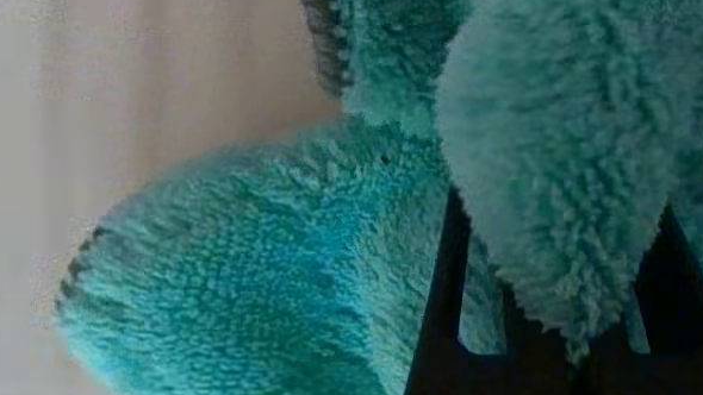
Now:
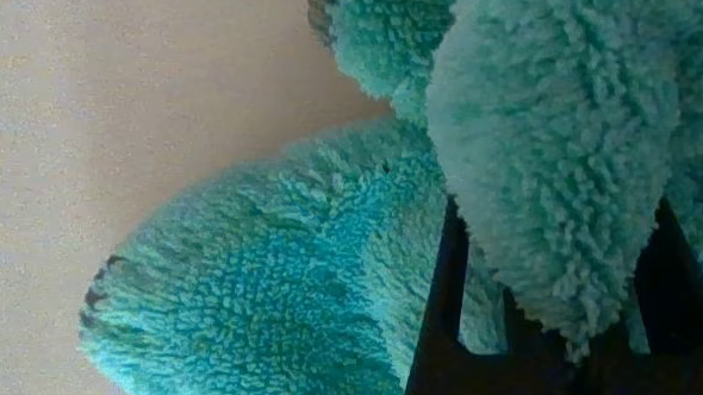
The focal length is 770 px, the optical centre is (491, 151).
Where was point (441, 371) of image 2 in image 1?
on the gripper
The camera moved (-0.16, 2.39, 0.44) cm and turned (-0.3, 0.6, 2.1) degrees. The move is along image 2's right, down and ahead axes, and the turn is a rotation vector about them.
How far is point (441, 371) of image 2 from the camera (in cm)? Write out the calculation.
Same point in image 1: it moves with the camera, so can't triangulate
Estimated depth: about 7.7 cm
